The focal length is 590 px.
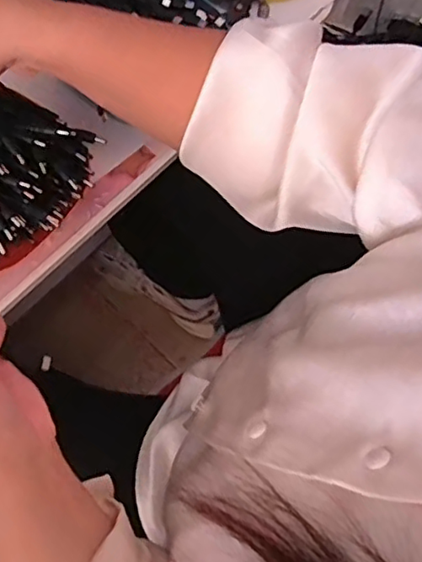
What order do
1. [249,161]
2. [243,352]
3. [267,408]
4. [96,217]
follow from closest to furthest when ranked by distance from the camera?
[267,408] < [249,161] < [243,352] < [96,217]

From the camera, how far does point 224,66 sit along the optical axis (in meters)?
0.32

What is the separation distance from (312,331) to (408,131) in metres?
0.12

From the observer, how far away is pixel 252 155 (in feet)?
1.16

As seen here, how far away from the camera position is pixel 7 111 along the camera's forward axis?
1.278ft

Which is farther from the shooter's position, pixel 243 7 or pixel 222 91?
pixel 243 7

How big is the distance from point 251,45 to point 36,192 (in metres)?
0.17

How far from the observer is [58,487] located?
0.935 feet

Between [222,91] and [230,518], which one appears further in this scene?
[222,91]

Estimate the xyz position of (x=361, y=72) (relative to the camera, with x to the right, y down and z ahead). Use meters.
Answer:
(0.085, -0.119, 0.337)

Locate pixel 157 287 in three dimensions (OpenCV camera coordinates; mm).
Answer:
(-81, 7, 879)

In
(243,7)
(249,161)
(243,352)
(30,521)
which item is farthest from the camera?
(243,7)

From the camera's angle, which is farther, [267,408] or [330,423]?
[267,408]

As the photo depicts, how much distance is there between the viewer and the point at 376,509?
0.803 feet

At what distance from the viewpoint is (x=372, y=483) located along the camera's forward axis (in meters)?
0.25

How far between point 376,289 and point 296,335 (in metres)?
0.06

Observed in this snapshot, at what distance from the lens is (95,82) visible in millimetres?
339

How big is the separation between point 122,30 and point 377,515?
27.1 centimetres

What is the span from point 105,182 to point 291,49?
19.0cm

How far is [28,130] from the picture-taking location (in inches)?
15.20

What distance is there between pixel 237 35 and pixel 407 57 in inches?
3.86

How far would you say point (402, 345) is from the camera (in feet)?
0.90

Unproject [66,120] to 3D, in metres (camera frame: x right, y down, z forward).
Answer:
(-0.110, -0.123, 0.429)
